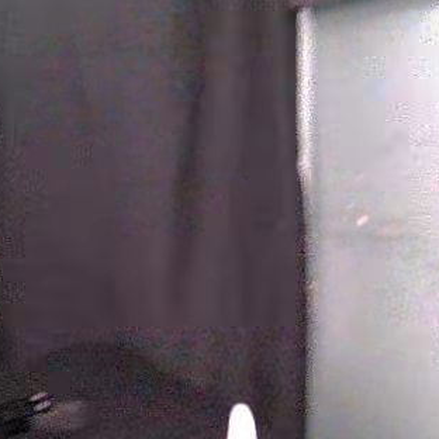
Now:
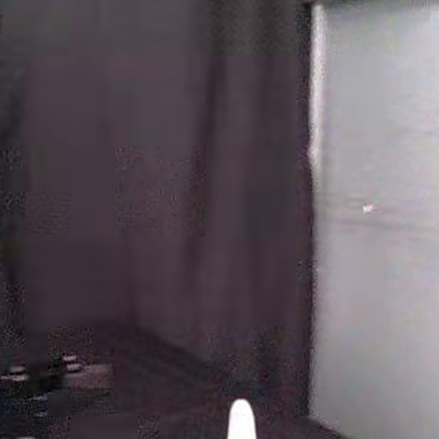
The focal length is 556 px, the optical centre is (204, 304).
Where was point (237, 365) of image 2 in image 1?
[230, 391]
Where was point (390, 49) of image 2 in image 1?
[380, 55]
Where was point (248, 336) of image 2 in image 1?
[241, 357]
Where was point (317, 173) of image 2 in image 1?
[307, 185]
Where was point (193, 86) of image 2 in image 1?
[176, 98]
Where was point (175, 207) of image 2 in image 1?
[160, 224]
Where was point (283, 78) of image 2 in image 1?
[270, 87]
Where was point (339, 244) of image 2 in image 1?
[334, 258]
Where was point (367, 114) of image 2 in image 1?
[359, 123]
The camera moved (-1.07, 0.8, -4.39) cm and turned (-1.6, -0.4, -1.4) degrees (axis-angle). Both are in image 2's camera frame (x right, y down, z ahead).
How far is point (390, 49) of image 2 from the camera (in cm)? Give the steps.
Same point in image 1: (380, 55)
Lens distortion: small
Corrected for the turn = (380, 55) rotated by (1.6, 0.4, 1.4) degrees = (393, 40)
Shift in y = 40 - 49 = -9 px, too small to triangulate
Depth by eye ≈ 75.7 cm
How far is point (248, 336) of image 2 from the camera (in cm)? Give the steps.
Same point in image 1: (241, 357)
Lens distortion: small
Corrected for the turn = (241, 357) rotated by (1.6, 0.4, 1.4) degrees = (244, 342)
Shift in y = 342 - 336 = 6 px, too small to triangulate
Depth by eye ≈ 97.8 cm
